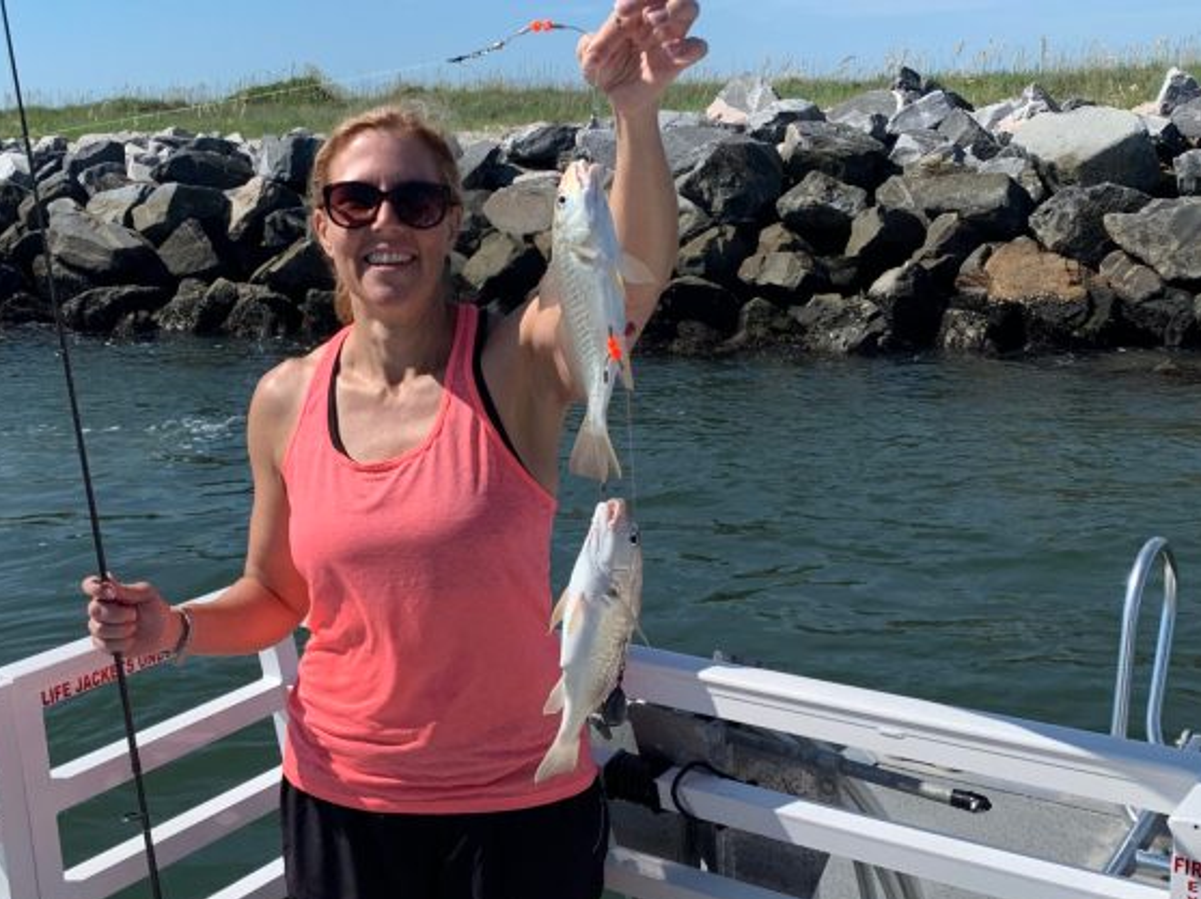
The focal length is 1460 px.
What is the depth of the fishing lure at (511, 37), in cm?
270.9
